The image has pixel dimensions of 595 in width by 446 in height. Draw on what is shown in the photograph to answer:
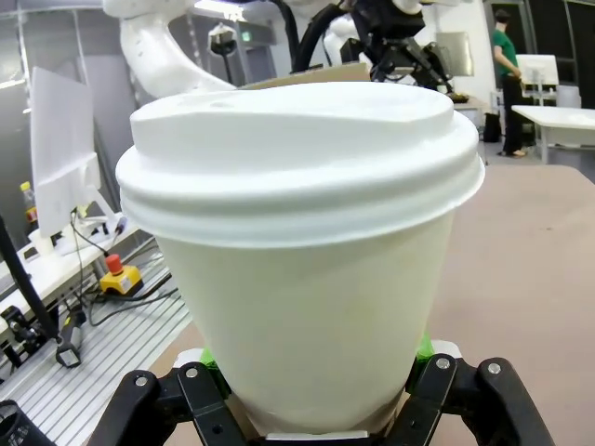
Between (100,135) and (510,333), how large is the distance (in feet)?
11.679

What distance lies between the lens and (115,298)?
28.22 inches

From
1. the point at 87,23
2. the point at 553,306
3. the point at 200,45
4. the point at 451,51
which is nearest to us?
the point at 553,306

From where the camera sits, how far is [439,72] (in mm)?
385

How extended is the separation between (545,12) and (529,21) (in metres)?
0.380

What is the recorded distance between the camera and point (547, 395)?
0.178 m

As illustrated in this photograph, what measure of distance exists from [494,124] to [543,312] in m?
4.495

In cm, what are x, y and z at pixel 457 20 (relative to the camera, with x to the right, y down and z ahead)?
(282.6, -370.2, 468.9)

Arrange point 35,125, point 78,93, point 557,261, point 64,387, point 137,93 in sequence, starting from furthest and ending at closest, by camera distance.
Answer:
point 137,93 > point 78,93 > point 35,125 > point 64,387 > point 557,261

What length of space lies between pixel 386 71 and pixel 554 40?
20.033 ft

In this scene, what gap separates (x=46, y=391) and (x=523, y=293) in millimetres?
759

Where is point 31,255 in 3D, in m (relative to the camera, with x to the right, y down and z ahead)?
(-0.841, 0.081, 0.826)

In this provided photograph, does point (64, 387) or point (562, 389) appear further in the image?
point (64, 387)

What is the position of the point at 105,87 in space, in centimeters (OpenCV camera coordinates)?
(-197.4, -146.0, 285.8)

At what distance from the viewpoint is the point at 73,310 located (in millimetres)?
683

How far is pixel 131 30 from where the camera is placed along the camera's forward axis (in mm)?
531

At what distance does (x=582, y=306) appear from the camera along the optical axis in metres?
0.241

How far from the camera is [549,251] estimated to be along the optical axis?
335 millimetres

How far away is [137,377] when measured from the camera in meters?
0.089

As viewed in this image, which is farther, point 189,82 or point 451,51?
point 451,51

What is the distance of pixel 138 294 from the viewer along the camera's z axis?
2.420ft

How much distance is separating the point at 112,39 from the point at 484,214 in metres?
3.843

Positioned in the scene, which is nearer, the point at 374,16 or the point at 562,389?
the point at 562,389
